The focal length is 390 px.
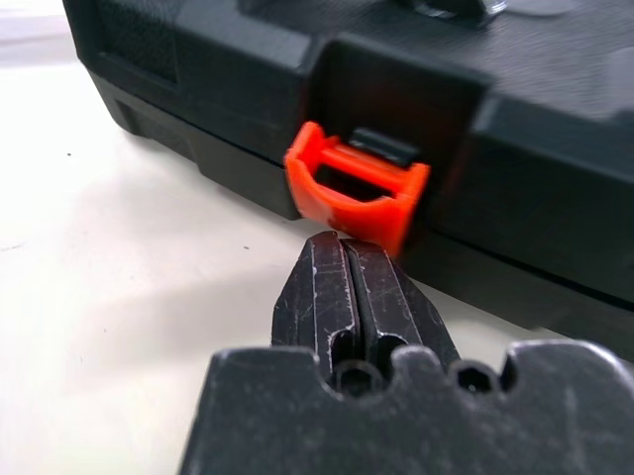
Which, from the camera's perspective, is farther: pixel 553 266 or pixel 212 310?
pixel 212 310

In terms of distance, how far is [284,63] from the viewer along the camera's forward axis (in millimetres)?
84

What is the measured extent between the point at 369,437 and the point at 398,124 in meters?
0.065

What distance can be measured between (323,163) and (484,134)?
3.4cm

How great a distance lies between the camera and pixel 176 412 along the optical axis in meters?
0.093

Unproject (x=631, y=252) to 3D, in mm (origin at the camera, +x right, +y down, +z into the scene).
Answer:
(62, 4, 75)

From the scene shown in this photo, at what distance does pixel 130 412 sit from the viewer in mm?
92

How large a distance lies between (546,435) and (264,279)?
0.280 ft

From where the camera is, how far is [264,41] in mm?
87

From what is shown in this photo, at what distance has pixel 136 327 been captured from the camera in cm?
10.5

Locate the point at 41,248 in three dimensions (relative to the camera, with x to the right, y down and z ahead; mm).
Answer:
(-82, 5, 118)

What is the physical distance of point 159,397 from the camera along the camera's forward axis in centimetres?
9.4

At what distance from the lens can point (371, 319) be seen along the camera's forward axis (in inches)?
2.46

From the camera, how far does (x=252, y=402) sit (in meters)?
0.045

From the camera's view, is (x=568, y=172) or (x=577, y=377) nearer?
(x=577, y=377)

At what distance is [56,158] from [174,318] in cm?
8.4

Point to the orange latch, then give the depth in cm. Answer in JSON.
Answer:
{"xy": [360, 188], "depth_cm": 8.7}

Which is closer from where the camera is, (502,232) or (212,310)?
(502,232)
